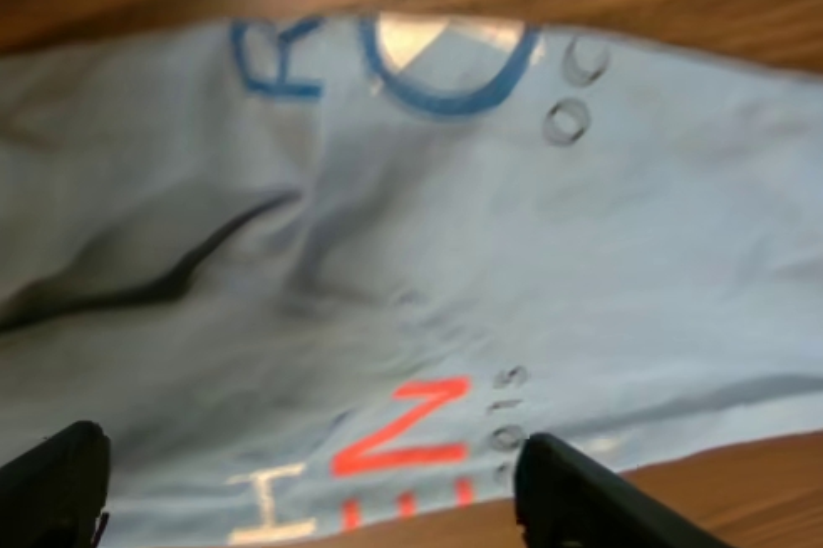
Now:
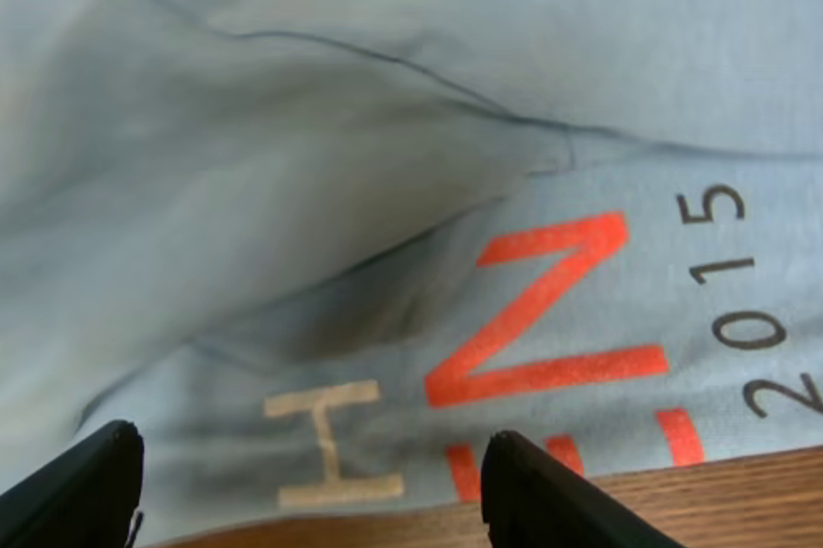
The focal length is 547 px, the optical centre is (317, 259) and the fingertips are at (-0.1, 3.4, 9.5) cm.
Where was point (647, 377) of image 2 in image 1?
[455, 460]
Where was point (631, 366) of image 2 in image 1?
[449, 453]
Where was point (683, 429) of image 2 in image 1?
[467, 487]
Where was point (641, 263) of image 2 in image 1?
[468, 401]
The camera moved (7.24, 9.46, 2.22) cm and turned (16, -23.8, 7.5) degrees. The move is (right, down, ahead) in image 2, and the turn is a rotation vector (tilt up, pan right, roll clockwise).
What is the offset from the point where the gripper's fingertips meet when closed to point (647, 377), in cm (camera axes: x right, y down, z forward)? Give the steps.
In image 1: (455, 460)
Lens distortion: small
Without the rotation = (455, 460) rotated by (-16, 23.8, -7.5) degrees = (860, 701)
Parallax in y = 701 - 377 = 324 px
Pixels from centre = 701 - 259 = 442 px
Depth = (focal length × move down - pixels from centre × move ahead) / parallax = (547 × 9.46 - 442 × 2.22) / 324 = (5174.62 - 981.24) / 324 = 4193.38 / 324 = 12.9 cm
Right of the camera = (x - centre x) × depth / focal length = (647 - 317) × 12.9 / 547 = 7.8 cm
Down from the camera = (y - centre y) × depth / focal length = (377 - 259) × 12.9 / 547 = 2.8 cm
Offset = (right, down, depth) - fingertips = (7.8, 2.8, 12.9) - (-0.1, 3.4, 9.5) = (7.9, -0.6, 3.4) cm
Between the fingers? no
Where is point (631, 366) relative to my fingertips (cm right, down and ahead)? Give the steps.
In image 1: (449, 453)
Lens distortion: small
Without the rotation = (449, 453) rotated by (-16, 23.8, -7.5) degrees = (845, 688)
Parallax in y = 688 - 366 = 322 px
Pixels from centre = 688 - 259 = 429 px
Depth = (focal length × move down - pixels from centre × move ahead) / parallax = (547 × 9.46 - 429 × 2.22) / 322 = (5174.62 - 952.38) / 322 = 4222.24 / 322 = 13.1 cm
Right of the camera = (x - centre x) × depth / focal length = (631 - 317) × 13.1 / 547 = 7.5 cm
Down from the camera = (y - centre y) × depth / focal length = (366 - 259) × 13.1 / 547 = 2.6 cm
Offset = (right, down, depth) - fingertips = (7.5, 2.6, 13.1) - (-0.1, 3.4, 9.5) = (7.6, -0.8, 3.6) cm
Between the fingers? no
